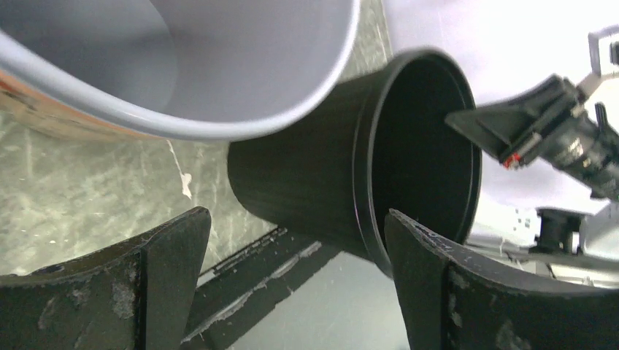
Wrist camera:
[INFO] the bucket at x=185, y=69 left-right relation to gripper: left
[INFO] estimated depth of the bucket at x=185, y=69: 0.393 m
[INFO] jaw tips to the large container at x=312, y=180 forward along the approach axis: 0.107 m
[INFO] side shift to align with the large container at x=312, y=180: 0.009 m right
